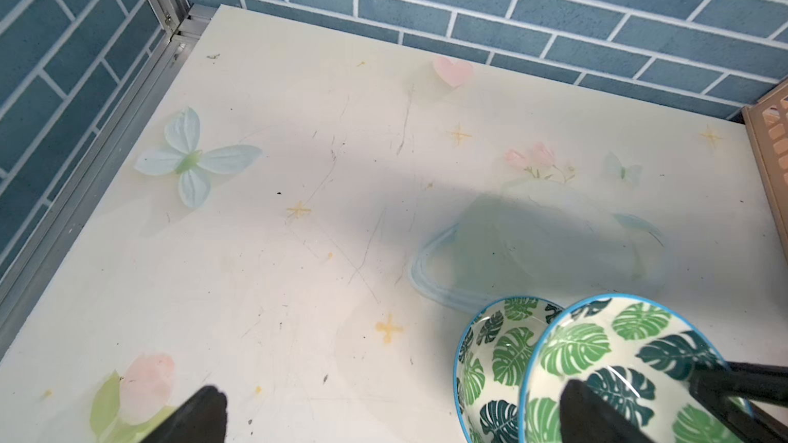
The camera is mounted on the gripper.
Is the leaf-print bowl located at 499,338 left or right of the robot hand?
right
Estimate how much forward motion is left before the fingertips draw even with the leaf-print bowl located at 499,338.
about 4.1 in
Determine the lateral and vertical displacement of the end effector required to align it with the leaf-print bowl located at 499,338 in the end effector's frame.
right 2.9 in / down 4.1 in
